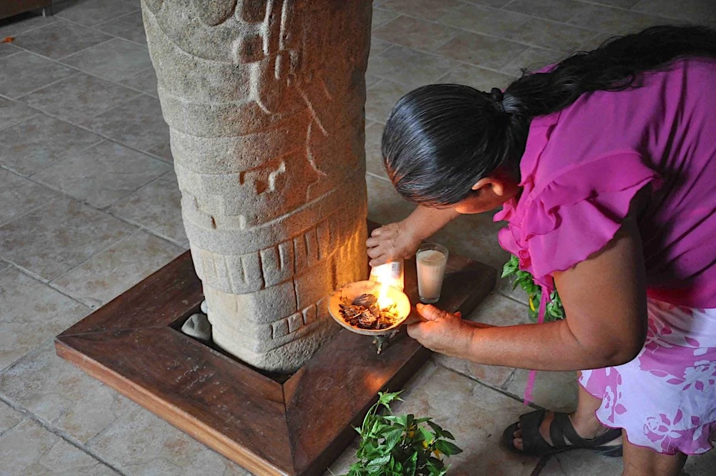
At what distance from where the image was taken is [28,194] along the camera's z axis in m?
3.07

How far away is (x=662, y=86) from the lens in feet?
4.27

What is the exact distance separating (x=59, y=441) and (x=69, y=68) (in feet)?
8.26

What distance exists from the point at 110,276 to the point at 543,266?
5.87 feet

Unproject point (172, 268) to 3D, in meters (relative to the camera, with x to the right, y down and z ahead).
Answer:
(-0.61, 0.10, 2.52)

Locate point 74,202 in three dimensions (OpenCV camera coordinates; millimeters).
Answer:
(-1108, -138, 3031)

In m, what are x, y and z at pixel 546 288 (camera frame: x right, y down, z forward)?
(0.41, 0.11, 1.71)

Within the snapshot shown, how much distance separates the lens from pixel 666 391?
1.58m

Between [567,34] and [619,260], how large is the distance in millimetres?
3368

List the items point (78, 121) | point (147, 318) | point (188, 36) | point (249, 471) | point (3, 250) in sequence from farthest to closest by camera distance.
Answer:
point (78, 121), point (3, 250), point (147, 318), point (249, 471), point (188, 36)

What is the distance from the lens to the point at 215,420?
6.55 feet

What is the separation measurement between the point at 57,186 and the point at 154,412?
1370 millimetres

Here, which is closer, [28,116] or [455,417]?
[455,417]

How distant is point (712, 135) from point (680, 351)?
468 millimetres

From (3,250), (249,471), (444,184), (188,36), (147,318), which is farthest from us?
(3,250)

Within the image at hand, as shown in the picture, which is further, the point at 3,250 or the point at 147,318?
the point at 3,250

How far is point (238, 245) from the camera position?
190cm

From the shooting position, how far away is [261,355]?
2145 millimetres

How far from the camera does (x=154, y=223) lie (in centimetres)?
294

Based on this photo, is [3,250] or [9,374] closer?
[9,374]

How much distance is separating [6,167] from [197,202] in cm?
174

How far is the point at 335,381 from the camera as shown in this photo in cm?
210

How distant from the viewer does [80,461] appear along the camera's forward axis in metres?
2.01
